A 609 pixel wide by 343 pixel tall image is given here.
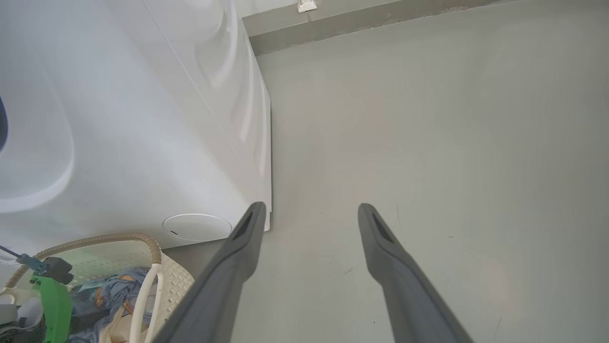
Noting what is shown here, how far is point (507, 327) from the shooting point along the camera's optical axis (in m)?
0.29

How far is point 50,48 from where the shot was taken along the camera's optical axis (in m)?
0.15

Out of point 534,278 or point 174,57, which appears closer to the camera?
point 174,57

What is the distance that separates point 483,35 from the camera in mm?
674

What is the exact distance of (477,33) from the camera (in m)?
0.69

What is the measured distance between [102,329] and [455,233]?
0.55 meters

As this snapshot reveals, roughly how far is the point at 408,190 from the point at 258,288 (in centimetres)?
31.2

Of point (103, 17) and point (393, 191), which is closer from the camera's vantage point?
point (103, 17)

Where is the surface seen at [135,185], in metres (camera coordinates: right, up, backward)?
(-0.202, -0.016, -0.281)

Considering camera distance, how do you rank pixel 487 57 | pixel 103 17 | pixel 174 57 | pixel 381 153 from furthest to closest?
pixel 487 57 > pixel 381 153 > pixel 174 57 > pixel 103 17

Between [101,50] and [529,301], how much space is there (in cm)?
53.1

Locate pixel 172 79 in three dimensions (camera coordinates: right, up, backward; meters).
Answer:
(-0.113, 0.080, -0.201)

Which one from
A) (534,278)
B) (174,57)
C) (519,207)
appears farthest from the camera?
(519,207)

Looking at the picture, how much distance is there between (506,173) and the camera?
0.41 m

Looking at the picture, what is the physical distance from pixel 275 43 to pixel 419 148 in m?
0.65

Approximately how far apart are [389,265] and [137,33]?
0.22 m

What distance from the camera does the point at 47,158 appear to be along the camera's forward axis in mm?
254

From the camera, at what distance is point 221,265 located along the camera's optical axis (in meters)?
0.07

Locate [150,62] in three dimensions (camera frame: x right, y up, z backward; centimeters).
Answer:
(-11.7, 8.5, -17.7)

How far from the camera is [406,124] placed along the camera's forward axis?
527 millimetres

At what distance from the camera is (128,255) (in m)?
0.38

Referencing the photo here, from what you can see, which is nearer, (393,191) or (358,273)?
(358,273)

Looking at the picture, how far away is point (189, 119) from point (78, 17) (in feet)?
0.33
